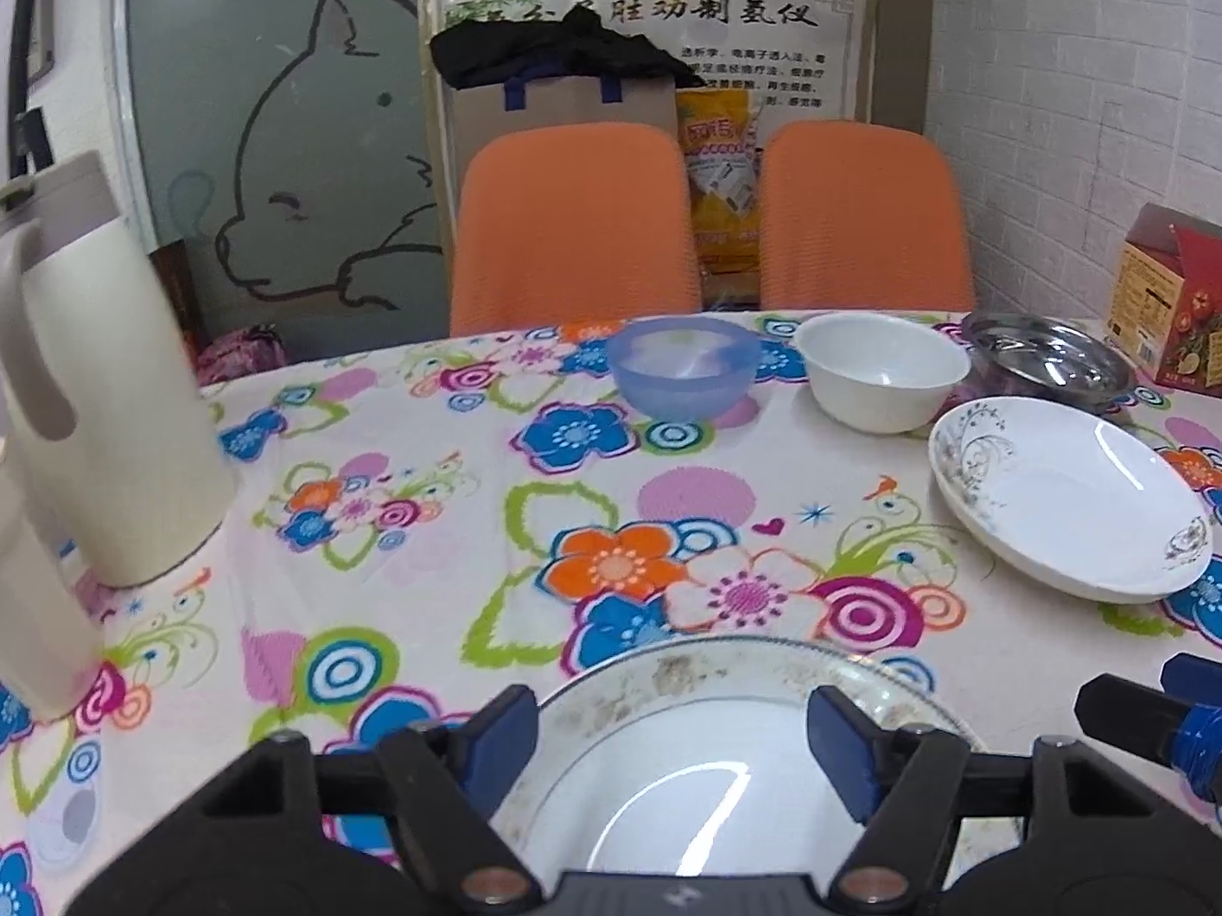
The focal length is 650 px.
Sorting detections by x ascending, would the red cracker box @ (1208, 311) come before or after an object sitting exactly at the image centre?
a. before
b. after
b
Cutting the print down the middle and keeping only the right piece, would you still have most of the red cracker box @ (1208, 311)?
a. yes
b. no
a
